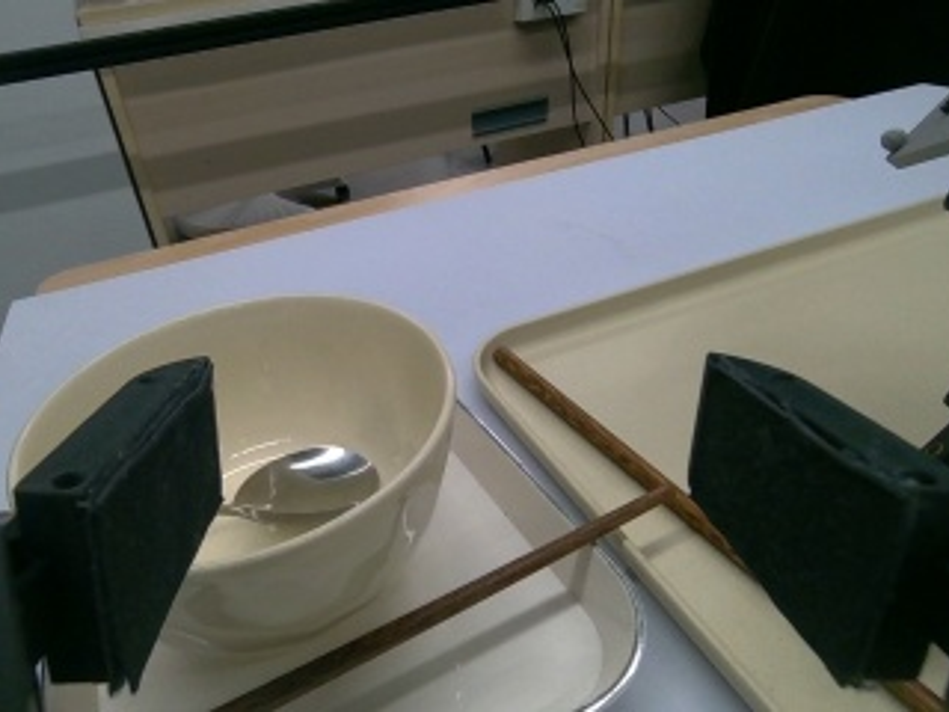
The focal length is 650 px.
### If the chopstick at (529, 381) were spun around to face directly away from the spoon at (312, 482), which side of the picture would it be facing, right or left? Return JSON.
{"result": "right"}

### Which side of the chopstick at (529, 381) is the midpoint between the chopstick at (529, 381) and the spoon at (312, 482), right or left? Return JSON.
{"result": "left"}

